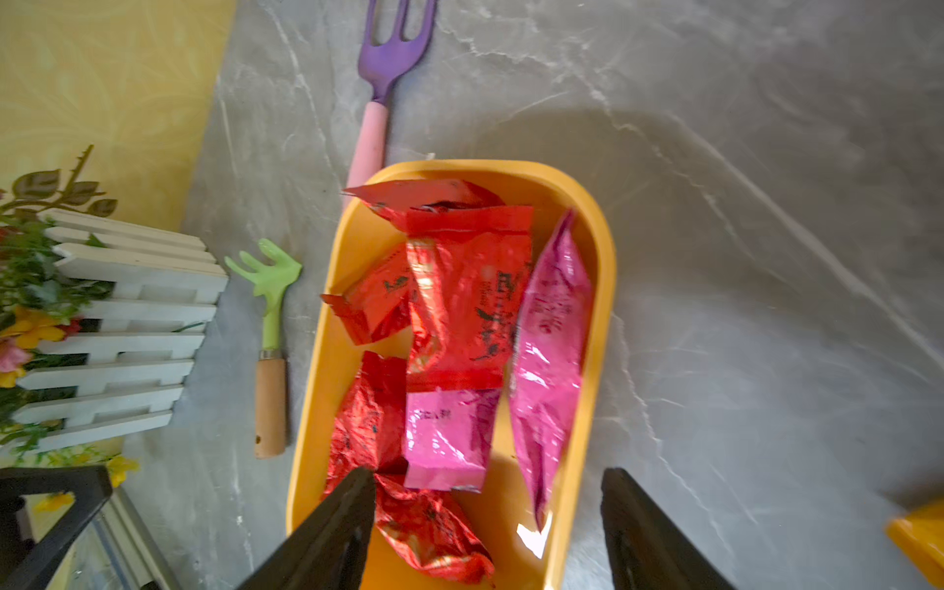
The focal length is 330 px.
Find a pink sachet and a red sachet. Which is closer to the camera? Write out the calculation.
Pink sachet: at (558, 293), depth ≈ 15.0 cm
Red sachet: at (371, 308), depth ≈ 17.5 cm
Compare the depths: 15.0 < 17.5
Closer: pink sachet
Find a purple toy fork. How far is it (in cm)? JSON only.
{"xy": [388, 60], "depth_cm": 28.2}
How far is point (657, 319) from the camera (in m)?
0.180
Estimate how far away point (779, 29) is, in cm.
16.9
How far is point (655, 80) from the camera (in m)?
0.192
